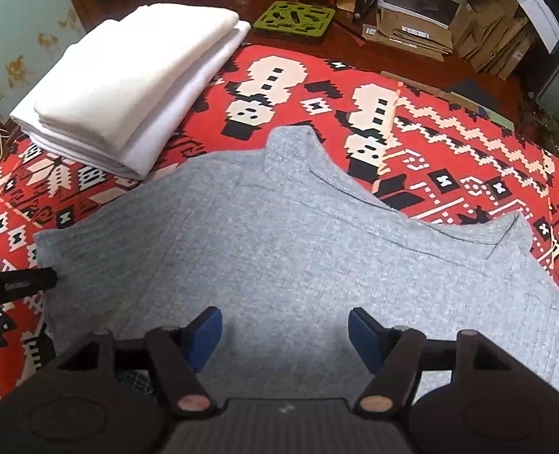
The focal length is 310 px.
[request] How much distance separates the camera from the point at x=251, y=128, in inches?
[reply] 12.0 in
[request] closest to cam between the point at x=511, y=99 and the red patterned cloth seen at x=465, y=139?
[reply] the red patterned cloth seen at x=465, y=139
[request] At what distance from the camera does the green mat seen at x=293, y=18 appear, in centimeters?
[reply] 114.2 cm
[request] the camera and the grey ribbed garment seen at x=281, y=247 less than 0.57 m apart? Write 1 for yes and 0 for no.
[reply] 1
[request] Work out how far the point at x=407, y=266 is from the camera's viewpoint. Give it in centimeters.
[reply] 23.4 cm
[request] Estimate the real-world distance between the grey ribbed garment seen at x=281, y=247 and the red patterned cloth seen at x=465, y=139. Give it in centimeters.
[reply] 25.5 cm
